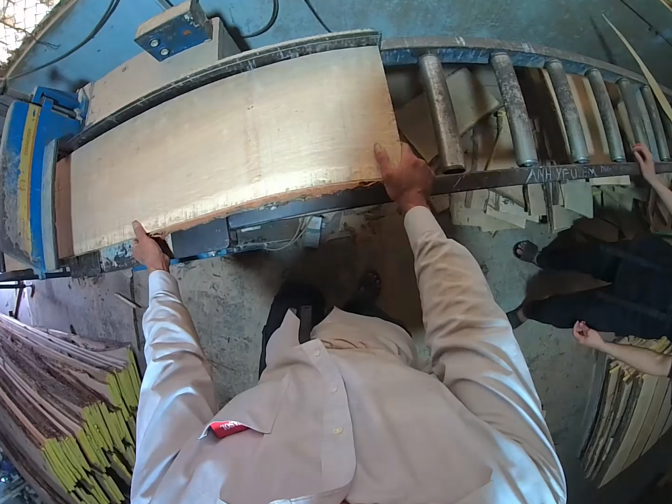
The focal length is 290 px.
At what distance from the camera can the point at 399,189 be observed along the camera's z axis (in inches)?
19.66

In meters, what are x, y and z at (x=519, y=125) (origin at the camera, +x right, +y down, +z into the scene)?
(0.430, -0.294, 0.528)

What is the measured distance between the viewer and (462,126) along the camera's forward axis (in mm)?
1204

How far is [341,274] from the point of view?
143.9cm

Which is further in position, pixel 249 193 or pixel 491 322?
pixel 249 193

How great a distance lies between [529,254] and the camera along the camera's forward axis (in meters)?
1.337

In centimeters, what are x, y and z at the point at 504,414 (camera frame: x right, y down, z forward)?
(18.0, 17.6, 23.6)

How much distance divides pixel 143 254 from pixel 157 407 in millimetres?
393

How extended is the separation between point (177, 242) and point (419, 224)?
1.745 ft

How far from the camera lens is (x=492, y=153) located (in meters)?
1.156

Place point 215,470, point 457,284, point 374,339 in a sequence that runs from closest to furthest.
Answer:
1. point 215,470
2. point 457,284
3. point 374,339

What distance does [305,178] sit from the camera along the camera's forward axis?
1.807 ft

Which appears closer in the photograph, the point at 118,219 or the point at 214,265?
the point at 118,219

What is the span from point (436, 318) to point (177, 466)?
1.294 ft

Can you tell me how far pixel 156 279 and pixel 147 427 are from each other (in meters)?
0.329

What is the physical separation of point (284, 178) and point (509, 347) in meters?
0.491

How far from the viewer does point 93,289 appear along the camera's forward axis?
160.4 cm

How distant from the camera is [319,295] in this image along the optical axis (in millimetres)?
1377

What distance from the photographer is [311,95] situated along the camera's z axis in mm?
539

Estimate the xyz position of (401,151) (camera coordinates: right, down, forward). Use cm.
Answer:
(12.7, -19.3, 52.5)

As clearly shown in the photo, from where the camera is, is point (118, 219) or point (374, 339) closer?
point (374, 339)

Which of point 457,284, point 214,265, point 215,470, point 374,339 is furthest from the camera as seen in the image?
point 214,265

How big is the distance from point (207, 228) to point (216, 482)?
51.9 centimetres
